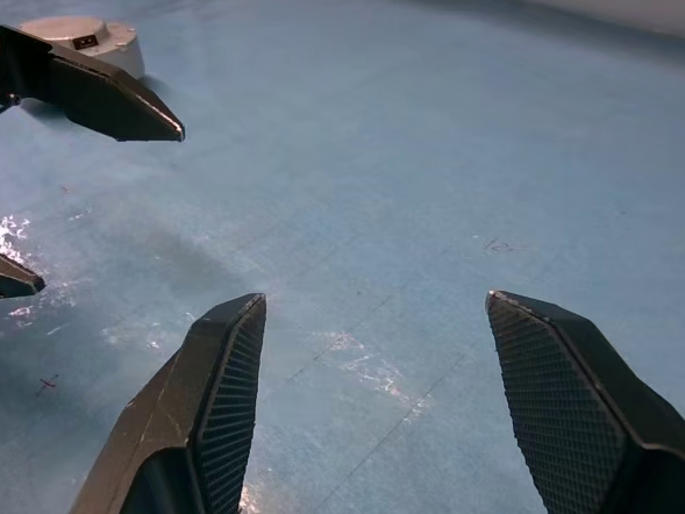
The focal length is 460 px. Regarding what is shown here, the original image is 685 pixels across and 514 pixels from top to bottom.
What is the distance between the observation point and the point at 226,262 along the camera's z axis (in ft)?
0.82

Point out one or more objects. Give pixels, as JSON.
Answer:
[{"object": "housing", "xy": [80, 37]}]

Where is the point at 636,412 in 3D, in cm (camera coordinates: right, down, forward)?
(4.0, 2.1, 6.4)

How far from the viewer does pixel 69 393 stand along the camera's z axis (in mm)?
187

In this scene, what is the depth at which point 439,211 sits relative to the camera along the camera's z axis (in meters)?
0.28

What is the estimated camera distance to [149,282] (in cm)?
23.6

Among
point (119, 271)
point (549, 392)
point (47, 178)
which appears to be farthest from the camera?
point (47, 178)

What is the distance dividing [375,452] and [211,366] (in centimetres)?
11.7

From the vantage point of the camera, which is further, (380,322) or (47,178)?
(47,178)

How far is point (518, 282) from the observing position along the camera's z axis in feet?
0.78

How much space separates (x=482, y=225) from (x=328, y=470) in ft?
0.56

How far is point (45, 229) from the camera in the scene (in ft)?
0.87

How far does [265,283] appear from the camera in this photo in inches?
9.31

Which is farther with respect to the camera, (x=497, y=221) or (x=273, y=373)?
(x=497, y=221)

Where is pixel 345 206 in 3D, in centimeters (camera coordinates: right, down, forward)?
(0.2, -3.2, 28.8)

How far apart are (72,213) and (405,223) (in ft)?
0.67

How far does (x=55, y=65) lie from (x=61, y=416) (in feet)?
0.45

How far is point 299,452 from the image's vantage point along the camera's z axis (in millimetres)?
168
